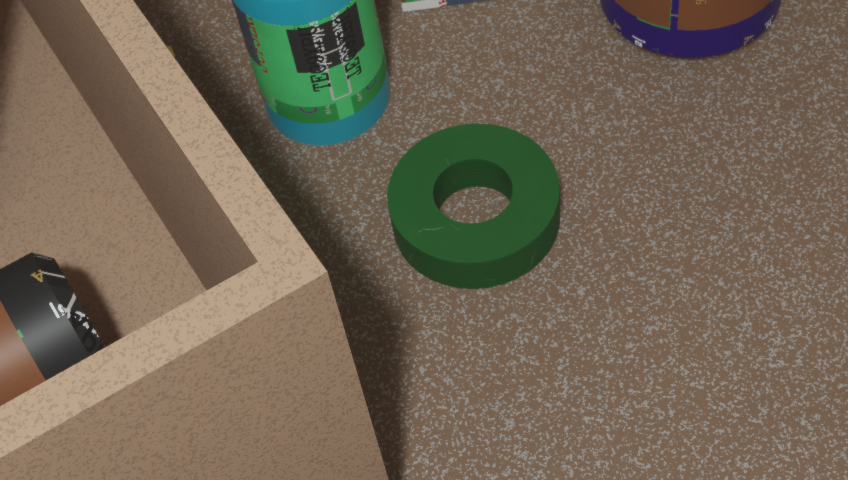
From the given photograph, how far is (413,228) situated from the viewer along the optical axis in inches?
21.26

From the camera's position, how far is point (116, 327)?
1.796 feet

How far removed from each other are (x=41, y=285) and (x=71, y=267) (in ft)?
0.264

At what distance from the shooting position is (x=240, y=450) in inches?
15.29

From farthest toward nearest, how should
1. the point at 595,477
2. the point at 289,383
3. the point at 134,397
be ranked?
the point at 595,477 → the point at 289,383 → the point at 134,397

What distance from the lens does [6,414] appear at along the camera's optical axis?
0.336 meters

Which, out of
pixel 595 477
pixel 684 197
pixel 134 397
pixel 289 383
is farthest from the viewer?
pixel 684 197

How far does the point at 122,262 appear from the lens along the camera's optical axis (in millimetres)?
565

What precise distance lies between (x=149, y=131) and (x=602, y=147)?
0.218m

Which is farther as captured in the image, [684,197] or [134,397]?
[684,197]

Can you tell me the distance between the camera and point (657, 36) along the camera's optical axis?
1.927 feet

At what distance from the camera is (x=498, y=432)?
0.507m

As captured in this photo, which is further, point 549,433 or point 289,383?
point 549,433

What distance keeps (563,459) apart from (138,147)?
0.628 ft

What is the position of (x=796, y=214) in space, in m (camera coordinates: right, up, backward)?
(0.149, 0.010, -0.548)

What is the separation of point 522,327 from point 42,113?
0.802ft

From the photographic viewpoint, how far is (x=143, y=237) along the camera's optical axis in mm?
571

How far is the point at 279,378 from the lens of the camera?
0.373 m

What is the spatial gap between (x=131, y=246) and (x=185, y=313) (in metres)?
0.231

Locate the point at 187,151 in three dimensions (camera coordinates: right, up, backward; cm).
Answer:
(-6.5, 2.4, -37.7)

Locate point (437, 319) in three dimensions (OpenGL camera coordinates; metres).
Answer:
(0.005, -0.031, -0.538)

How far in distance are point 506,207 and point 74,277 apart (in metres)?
0.180
